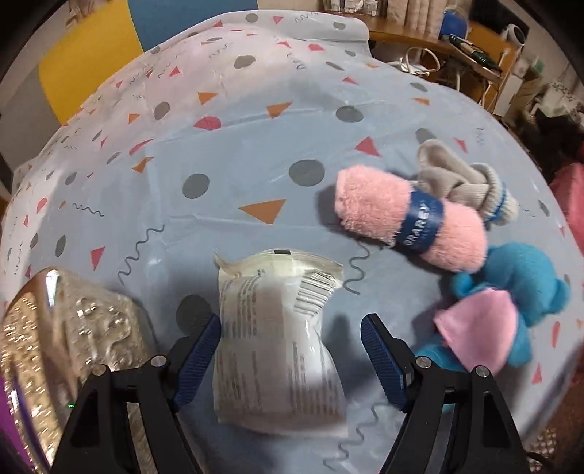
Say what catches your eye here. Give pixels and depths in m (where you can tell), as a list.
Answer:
- grey knitted glove [471,186]: 0.133 m
- blue band [409,222]
- white printed packet [277,350]
- patterned tablecloth [256,153]: 0.197 m
- pink belly [483,328]

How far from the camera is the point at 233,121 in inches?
8.48

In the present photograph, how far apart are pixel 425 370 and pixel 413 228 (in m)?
0.094

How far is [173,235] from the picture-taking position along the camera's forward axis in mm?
171

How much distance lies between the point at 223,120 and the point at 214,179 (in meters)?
0.091

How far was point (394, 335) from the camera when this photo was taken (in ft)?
0.441

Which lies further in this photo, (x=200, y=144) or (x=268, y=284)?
(x=200, y=144)

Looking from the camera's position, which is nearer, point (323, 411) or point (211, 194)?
point (323, 411)

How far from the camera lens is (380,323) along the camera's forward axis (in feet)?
0.329

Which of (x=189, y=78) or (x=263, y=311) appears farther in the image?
(x=189, y=78)

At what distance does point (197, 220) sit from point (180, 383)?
14.0 cm

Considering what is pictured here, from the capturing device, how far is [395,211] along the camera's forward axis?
130 mm

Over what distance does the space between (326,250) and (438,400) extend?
12.3 centimetres

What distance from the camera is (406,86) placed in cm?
24.7

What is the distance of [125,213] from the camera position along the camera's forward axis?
18.4 cm

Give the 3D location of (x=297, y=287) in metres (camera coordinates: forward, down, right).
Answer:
(0.109, 0.016, 0.004)

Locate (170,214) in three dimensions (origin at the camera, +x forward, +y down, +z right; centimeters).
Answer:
(17.9, -3.6, -10.7)

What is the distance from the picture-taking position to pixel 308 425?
0.098 metres
